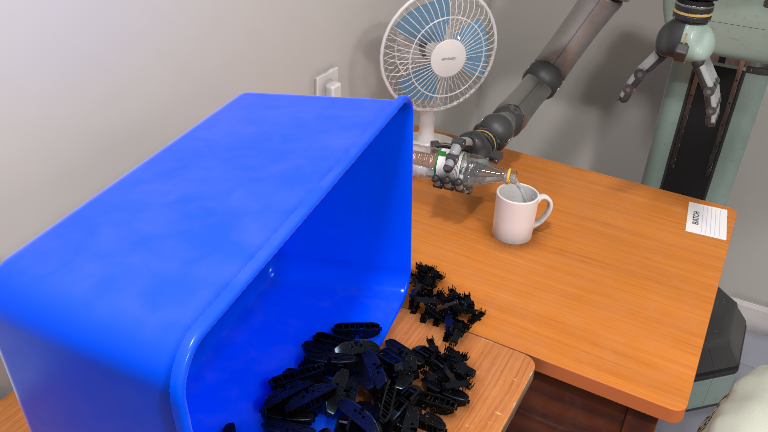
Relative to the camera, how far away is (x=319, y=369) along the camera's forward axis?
0.974m

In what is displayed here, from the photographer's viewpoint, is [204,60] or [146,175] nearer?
[146,175]

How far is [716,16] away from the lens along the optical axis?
4.936ft

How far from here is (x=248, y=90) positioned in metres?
1.287

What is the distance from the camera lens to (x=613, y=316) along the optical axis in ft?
3.824

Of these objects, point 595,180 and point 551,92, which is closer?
point 595,180

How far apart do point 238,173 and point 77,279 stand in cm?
23.1

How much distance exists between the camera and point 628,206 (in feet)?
4.835

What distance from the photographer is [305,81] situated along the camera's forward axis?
144.3 cm

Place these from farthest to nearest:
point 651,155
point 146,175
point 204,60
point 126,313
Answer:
point 651,155 → point 204,60 → point 146,175 → point 126,313

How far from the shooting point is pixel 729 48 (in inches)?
60.38

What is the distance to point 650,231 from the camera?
54.86 inches

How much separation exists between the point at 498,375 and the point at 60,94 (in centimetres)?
73.2

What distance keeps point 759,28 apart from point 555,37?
435mm

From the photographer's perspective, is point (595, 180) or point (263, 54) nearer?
point (263, 54)

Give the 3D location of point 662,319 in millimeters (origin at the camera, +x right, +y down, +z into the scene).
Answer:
(463, 172, 1163)

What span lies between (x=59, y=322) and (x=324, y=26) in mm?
983

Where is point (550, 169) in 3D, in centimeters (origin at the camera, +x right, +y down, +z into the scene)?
(38.2, -10.7, 160.4)

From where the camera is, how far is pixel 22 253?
66.9 cm

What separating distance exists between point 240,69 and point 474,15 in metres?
1.111

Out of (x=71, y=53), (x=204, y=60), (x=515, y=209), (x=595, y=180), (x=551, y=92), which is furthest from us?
(x=551, y=92)

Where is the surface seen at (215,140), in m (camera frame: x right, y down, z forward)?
(-0.213, -0.095, 0.883)

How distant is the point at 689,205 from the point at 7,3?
1297 mm
